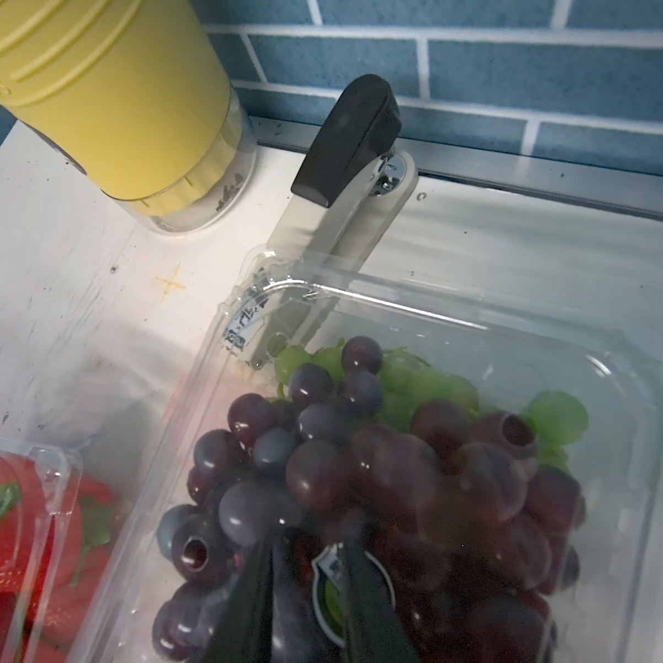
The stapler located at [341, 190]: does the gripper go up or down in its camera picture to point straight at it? up
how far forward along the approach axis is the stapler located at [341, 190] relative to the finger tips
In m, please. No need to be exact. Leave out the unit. 0.13
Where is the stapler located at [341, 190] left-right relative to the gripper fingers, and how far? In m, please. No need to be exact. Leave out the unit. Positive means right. 0.02
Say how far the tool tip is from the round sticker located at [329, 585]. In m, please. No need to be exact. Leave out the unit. 0.01
